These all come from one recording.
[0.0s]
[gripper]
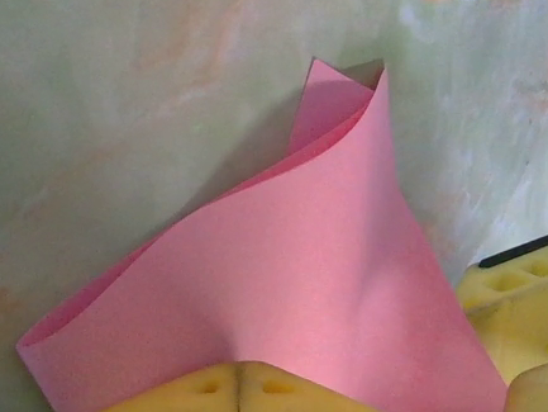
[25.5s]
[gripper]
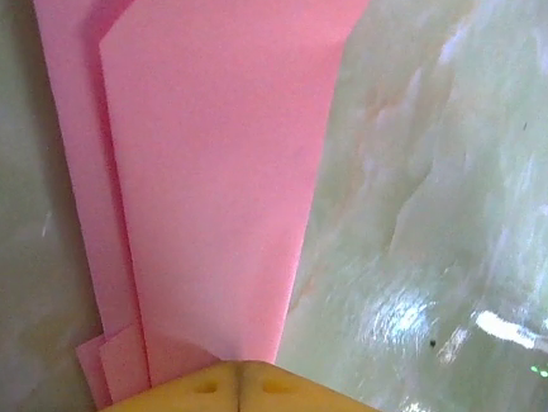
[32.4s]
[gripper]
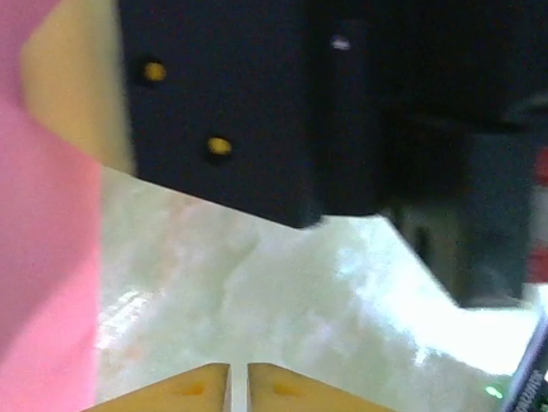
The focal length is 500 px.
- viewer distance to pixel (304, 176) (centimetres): 8.6
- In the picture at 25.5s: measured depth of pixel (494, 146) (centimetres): 16.8
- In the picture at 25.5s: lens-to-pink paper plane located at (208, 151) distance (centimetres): 7.5
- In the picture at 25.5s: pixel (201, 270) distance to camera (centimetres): 8.0
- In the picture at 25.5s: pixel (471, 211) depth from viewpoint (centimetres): 16.5
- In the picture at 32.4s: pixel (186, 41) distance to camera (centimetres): 8.1
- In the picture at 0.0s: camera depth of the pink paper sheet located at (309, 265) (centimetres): 9.7
